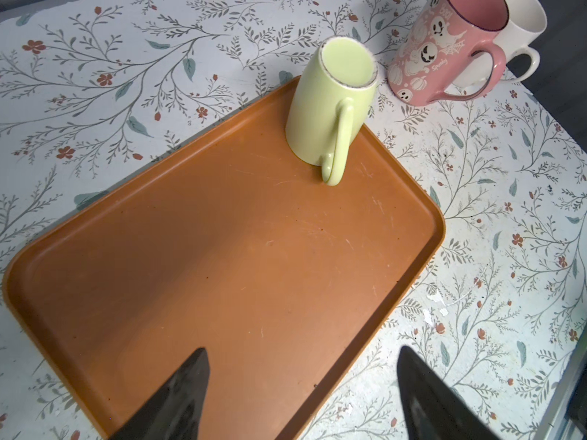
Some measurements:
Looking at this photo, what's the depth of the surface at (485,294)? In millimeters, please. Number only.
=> 301
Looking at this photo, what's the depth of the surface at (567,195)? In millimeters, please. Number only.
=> 374
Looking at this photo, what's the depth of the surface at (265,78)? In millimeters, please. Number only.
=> 323
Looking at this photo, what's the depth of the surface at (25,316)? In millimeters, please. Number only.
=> 206
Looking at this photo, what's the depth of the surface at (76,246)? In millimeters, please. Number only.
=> 230
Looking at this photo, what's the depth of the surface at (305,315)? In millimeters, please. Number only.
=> 251
